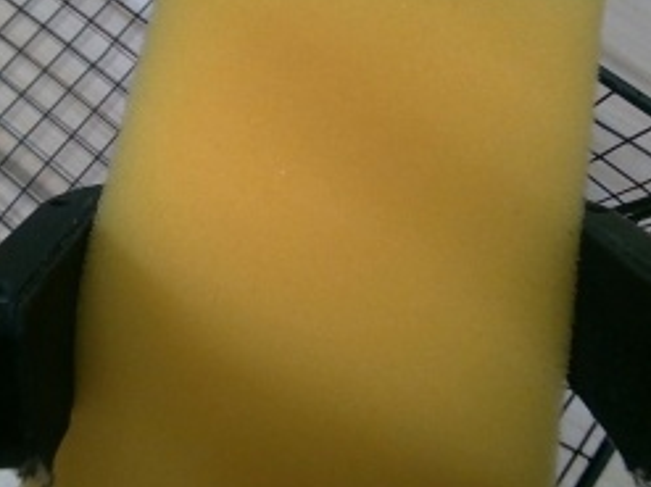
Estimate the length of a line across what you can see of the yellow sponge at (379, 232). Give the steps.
Real size ≈ 6.5 cm
Endpoints: (104, 199), (573, 256)
Size in pixels = sqrt((573 - 104)^2 + (256 - 199)^2) = 472 px
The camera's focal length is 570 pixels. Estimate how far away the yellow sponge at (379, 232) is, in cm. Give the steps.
Depth = focal length * real size / size in pixels = 570 * 6.5 / 472 = 7.8 cm
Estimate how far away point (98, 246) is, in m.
0.08
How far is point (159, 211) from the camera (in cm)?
8.0
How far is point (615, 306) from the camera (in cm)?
7.5
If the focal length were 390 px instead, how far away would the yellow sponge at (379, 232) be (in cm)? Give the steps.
Depth = focal length * real size / size in pixels = 390 * 6.5 / 472 = 5.4 cm
